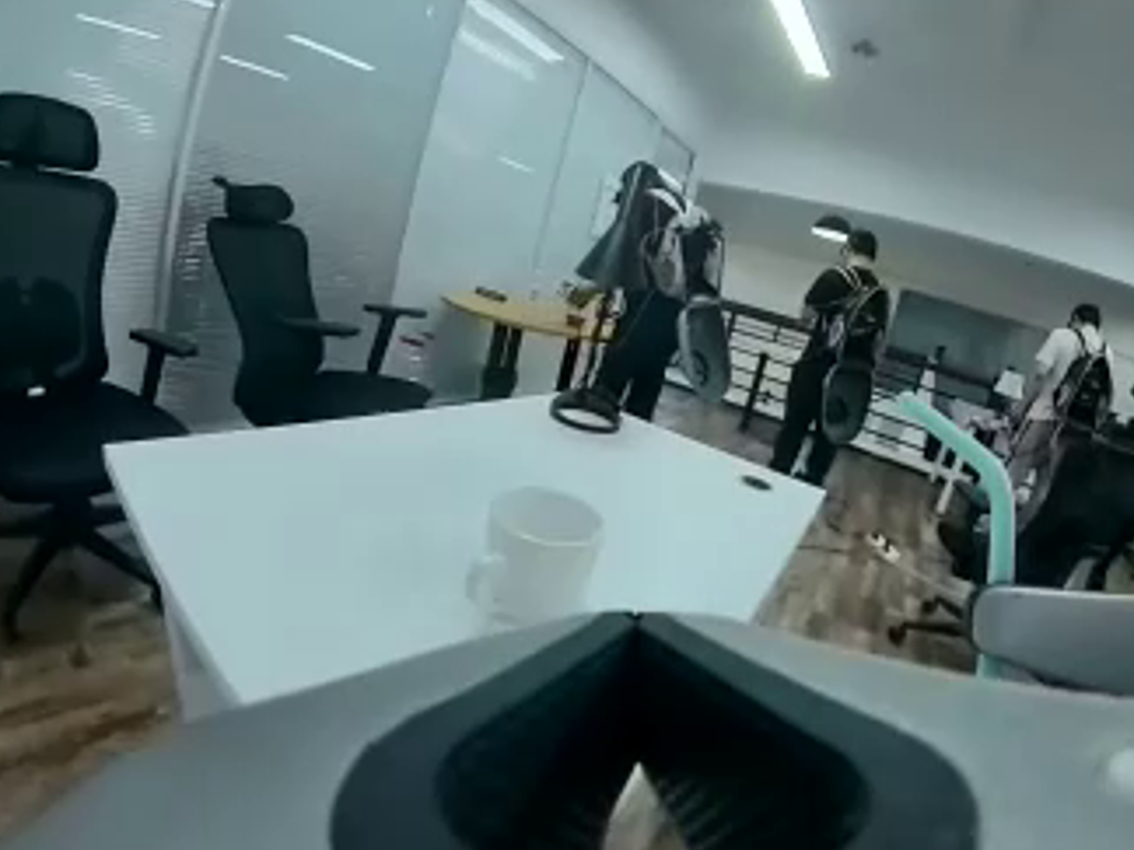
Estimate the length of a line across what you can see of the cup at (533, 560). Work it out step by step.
Actual size: about 8.5 cm
Edge pixels: (484, 553), (591, 569)
Apparent size = sqrt((591 - 484)^2 + (569 - 553)^2) = 108 px
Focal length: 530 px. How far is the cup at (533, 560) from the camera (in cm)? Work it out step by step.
Distance from the camera = focal length * actual size / apparent size = 530 * 8.5 / 108 = 41.7 cm
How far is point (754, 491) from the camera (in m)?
0.834
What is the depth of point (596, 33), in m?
3.058
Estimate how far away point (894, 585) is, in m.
2.094
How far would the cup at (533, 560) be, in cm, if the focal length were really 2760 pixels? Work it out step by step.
Distance from the camera = focal length * actual size / apparent size = 2760 * 8.5 / 108 = 217.2 cm
